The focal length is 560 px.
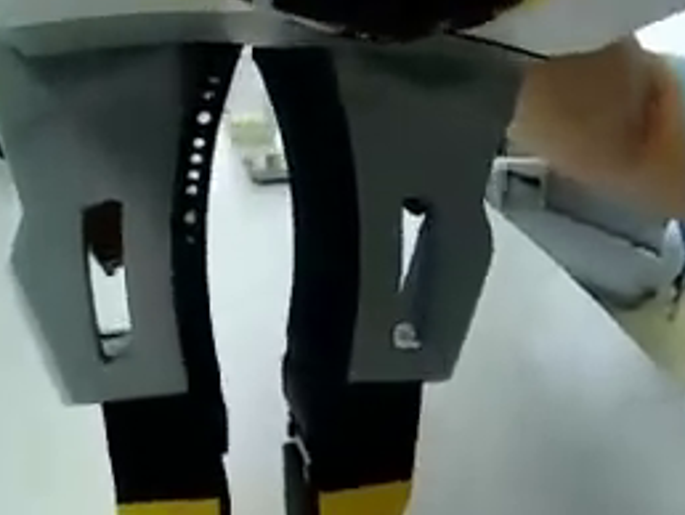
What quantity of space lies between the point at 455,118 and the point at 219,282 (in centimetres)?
23.5

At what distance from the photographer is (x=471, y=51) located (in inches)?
3.27

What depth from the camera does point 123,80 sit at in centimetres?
7.2

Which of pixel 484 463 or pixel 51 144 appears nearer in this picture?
pixel 51 144

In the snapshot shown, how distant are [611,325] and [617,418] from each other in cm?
9.3

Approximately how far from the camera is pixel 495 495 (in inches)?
6.41

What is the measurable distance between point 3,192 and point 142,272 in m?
0.611

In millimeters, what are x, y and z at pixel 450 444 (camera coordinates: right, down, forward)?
(39, 63, 185)

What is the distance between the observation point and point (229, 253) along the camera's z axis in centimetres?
34.8

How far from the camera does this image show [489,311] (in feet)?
0.946

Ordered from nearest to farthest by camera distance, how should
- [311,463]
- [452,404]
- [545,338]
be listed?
[311,463] < [452,404] < [545,338]

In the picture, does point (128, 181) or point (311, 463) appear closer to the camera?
point (128, 181)

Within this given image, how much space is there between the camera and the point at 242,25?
0.220 ft

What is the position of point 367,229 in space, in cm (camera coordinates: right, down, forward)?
(0.4, -0.5, 9.1)

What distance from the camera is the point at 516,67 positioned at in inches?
3.49

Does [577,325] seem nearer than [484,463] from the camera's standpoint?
No

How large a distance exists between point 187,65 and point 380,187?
1.38 inches

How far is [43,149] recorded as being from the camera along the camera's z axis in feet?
0.236

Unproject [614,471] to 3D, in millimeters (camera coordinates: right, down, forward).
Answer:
(101, 68, 176)

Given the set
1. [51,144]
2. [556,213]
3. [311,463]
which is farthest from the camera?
[556,213]

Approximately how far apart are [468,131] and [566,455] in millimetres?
141

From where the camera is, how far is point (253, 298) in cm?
28.8
